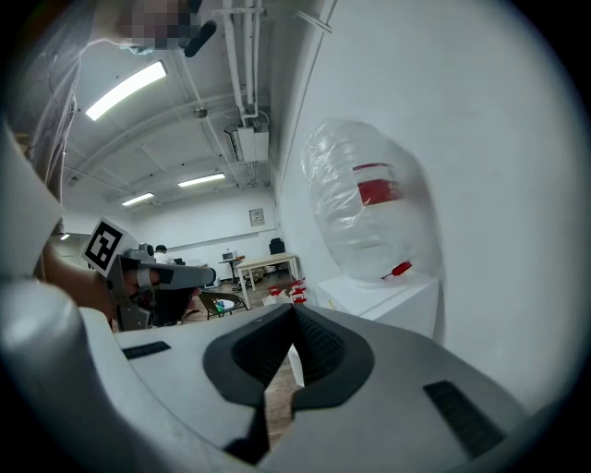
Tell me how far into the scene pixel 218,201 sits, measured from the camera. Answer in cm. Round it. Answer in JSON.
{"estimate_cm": 419}

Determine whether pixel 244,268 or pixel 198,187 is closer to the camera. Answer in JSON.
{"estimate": "pixel 244,268"}

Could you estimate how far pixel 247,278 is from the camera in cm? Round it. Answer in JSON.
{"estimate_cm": 372}

